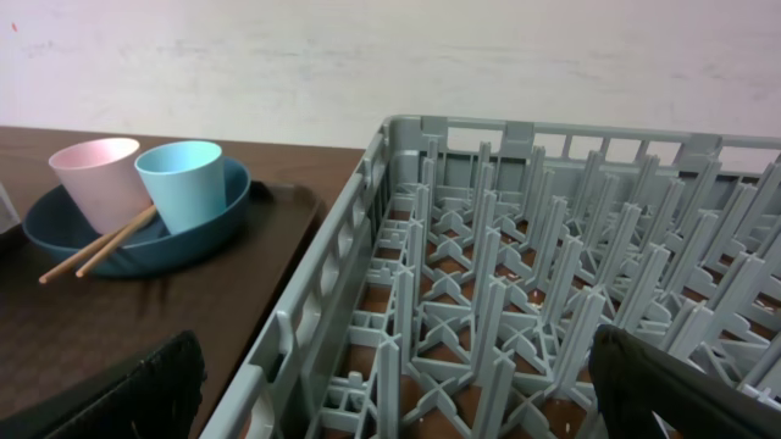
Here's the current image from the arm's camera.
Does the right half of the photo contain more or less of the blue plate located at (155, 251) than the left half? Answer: Less.
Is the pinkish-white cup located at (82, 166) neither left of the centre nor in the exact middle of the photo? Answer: No.
